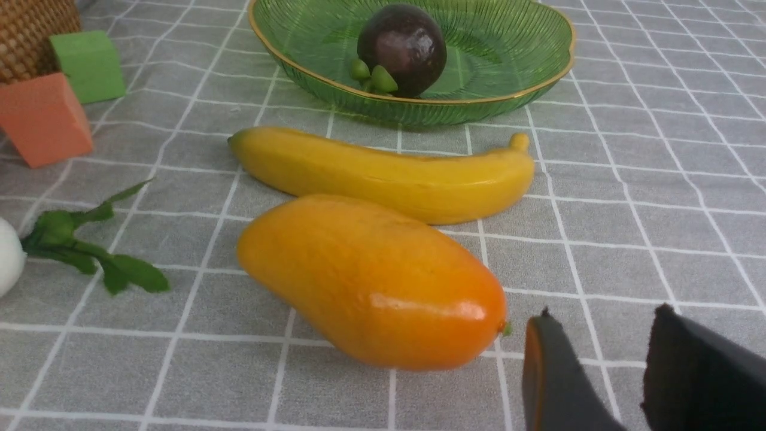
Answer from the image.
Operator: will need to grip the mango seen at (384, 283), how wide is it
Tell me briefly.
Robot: The mango seen at (384, 283): about 63 mm.
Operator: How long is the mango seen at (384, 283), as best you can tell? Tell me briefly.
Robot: About 103 mm, I think.
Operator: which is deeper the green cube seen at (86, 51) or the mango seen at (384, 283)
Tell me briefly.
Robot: The green cube, I'd say.
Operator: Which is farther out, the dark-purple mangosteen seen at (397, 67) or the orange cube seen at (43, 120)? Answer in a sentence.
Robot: The more distant is the dark-purple mangosteen.
